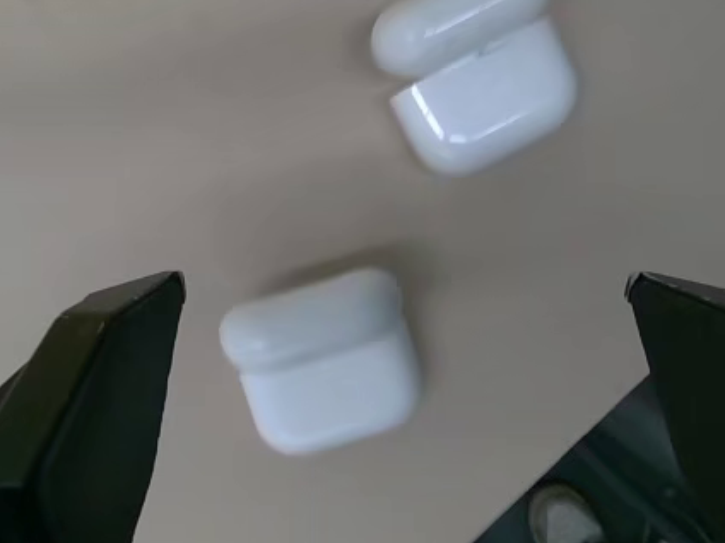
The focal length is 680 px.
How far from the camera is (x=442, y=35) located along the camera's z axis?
15.8 centimetres

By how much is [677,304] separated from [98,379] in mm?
75

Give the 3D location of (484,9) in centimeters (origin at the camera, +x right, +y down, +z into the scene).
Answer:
(2.9, -6.2, 15.9)

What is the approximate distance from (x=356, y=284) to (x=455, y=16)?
7.2cm

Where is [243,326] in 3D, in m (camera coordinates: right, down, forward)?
(-0.031, 0.014, 0.175)

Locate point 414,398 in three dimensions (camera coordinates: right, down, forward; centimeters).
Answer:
(1.4, 3.6, 18.9)

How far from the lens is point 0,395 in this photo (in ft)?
0.220

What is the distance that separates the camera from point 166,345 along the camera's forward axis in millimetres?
95

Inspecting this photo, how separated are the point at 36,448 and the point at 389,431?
0.461 ft

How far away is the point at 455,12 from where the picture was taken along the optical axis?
159 mm

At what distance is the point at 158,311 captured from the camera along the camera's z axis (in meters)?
0.091

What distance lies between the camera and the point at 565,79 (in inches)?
6.80

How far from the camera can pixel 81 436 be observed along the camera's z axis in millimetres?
65

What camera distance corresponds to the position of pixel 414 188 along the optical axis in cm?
18.4

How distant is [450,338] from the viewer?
19.1cm

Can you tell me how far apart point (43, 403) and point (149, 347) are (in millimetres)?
23

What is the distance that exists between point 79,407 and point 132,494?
0.062 ft
